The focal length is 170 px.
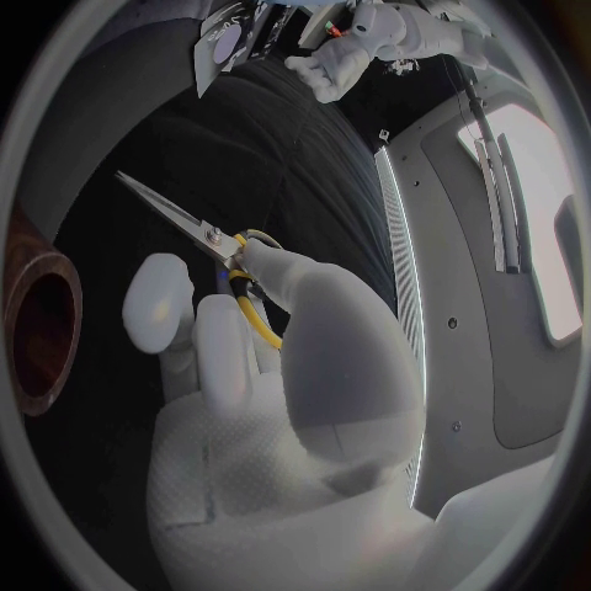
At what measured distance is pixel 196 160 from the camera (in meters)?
0.487

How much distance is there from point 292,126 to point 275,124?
0.162 m

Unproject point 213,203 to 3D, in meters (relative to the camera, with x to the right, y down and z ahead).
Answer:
(-0.271, -0.257, 0.513)

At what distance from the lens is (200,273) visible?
0.458 metres

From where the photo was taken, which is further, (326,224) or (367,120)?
(367,120)

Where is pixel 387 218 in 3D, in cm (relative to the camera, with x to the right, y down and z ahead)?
(108.0, -68.9, 160.8)

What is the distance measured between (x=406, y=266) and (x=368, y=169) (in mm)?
1024

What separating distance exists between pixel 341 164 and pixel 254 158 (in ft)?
2.842

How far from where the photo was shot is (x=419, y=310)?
1164 millimetres

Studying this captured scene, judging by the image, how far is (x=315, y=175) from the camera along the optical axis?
910 millimetres

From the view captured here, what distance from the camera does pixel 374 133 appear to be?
1.794 m

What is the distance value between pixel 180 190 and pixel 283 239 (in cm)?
42.7

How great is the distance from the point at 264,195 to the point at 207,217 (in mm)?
262

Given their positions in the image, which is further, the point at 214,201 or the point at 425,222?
the point at 425,222

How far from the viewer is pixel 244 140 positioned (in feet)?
2.061

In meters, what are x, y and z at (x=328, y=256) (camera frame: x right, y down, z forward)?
(0.194, -0.161, 0.846)

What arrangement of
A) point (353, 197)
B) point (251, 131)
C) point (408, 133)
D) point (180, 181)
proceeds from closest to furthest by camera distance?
point (180, 181)
point (251, 131)
point (353, 197)
point (408, 133)

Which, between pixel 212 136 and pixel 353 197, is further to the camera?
pixel 353 197

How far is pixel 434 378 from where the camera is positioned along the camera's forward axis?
932mm

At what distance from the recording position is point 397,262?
1423 mm

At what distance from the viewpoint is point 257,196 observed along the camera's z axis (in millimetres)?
632

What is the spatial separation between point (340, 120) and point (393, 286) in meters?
1.605

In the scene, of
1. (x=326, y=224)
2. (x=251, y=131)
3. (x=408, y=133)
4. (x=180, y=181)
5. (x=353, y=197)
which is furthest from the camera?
(x=408, y=133)
